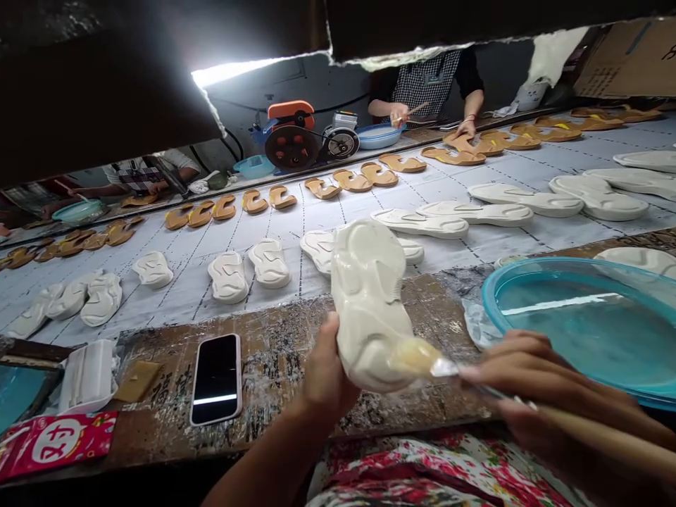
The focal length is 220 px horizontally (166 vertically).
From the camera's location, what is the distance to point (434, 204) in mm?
691

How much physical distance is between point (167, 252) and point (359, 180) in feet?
2.615

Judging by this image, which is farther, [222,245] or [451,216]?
[222,245]

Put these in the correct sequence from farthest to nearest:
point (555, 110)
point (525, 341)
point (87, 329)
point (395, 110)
point (555, 110)
point (395, 110)
point (87, 329)
point (525, 341)

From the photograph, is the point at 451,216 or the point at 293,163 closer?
the point at 451,216

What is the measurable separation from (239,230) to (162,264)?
0.279 metres

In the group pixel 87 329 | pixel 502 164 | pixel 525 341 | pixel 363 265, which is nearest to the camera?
pixel 525 341

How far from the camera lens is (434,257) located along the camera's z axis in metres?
0.544

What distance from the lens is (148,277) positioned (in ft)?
1.935

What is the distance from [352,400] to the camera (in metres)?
0.198

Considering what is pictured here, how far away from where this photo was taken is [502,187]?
26.74 inches

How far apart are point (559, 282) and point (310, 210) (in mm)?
647

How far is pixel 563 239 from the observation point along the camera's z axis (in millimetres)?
536

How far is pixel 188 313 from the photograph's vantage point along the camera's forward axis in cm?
49.9

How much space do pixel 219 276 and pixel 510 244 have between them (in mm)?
689

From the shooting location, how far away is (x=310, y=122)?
2.801 feet

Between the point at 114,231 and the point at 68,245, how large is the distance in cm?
23.3

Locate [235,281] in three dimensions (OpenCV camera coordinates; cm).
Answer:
(-25.1, 9.0, 51.5)

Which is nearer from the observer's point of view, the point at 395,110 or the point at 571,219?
the point at 571,219

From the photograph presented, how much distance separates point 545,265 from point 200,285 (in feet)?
2.430

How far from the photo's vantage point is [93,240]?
879 mm

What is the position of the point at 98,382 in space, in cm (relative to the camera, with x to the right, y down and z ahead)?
(-42.0, 30.0, 34.5)

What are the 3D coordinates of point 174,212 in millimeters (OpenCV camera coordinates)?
(-744, -245, 938)
